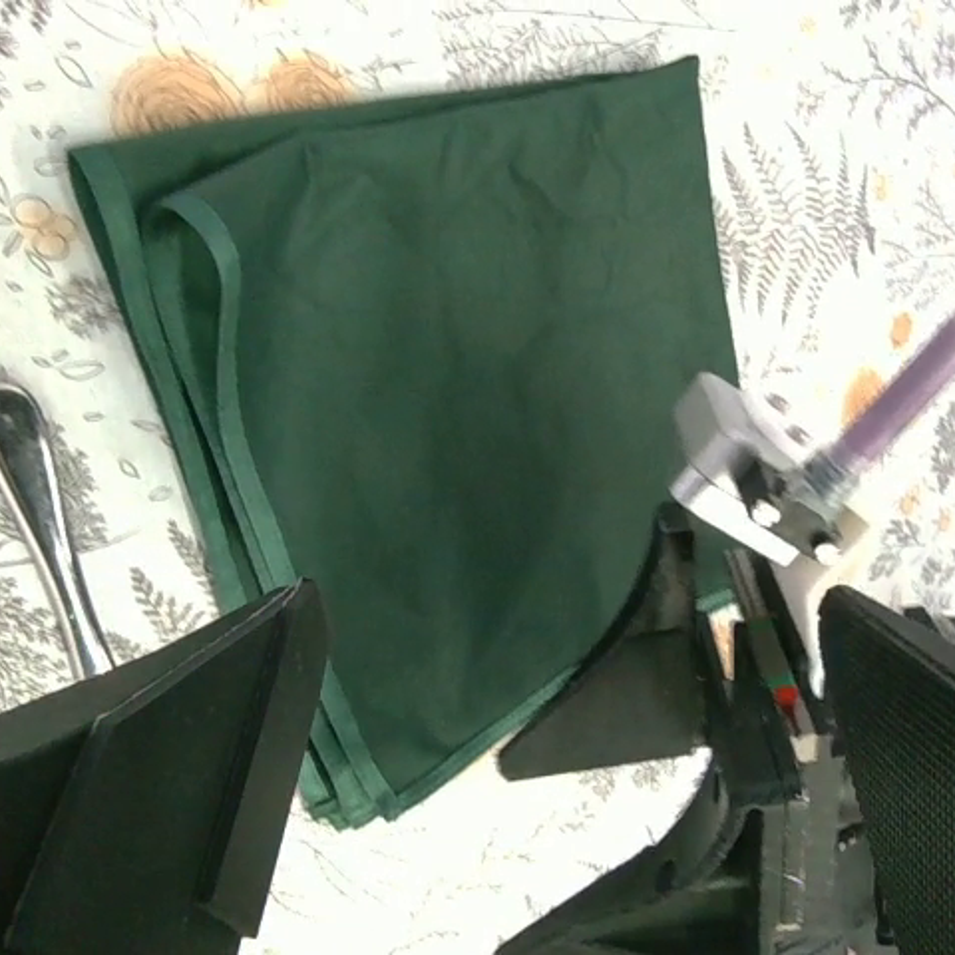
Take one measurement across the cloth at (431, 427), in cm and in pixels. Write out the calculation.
Physical span ~ 24.7 cm
Opposite edges: (382, 101), (481, 752)
Span in pixels = sqrt((481 - 382)**2 + (752 - 101)**2) = 658 px
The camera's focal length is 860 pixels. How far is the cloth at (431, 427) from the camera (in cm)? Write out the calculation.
Depth = focal length * physical span / span in pixels = 860 * 24.7 / 658 = 32.3 cm
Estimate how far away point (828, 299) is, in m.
0.453
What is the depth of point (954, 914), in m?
0.096
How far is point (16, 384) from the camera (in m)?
0.241
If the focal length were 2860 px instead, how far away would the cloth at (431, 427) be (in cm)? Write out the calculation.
Depth = focal length * physical span / span in pixels = 2860 * 24.7 / 658 = 107.4 cm
